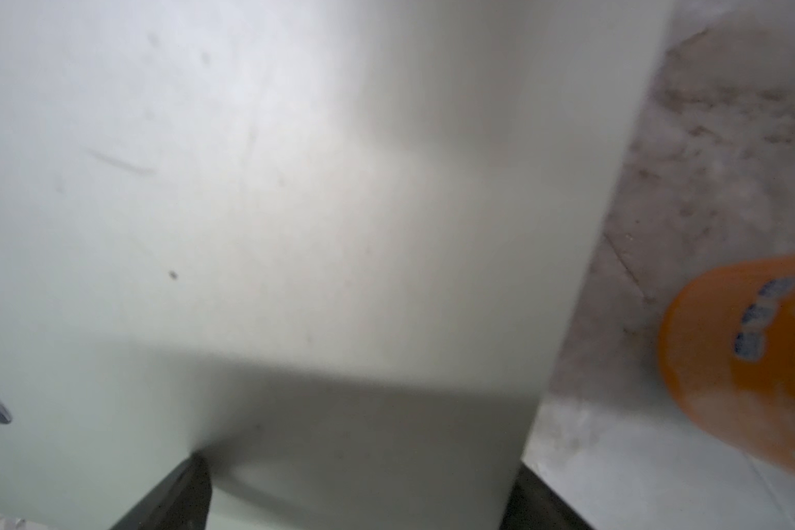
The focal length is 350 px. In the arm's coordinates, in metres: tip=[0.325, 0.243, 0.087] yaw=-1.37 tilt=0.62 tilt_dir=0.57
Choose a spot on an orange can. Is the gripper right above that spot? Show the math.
Orange can: pixel (756, 335)
Where the gripper would land: (392, 407)
Error right in the picture ≈ 0.108 m
Error up in the picture ≈ 0.036 m
Picture right, in the arm's axes = (cos(yaw), sin(yaw)) = (cos(-1.37), sin(-1.37)) = (0.199, -0.980)
Picture up, in the arm's axes = (-sin(yaw), cos(yaw)) = (0.980, 0.199)
Move = error right * picture right + error up * picture up = 0.108 * (0.199, -0.980) + 0.036 * (0.980, 0.199) = (0.057, -0.099) m
New position = tip + move = (0.325, 0.243) + (0.057, -0.099) = (0.382, 0.144) m
Length of the move = sqrt(0.057^2 + (-0.099)^2) = 0.114 m
Lined up (within 0.02 m)? 0.114 >= 0.02, so no
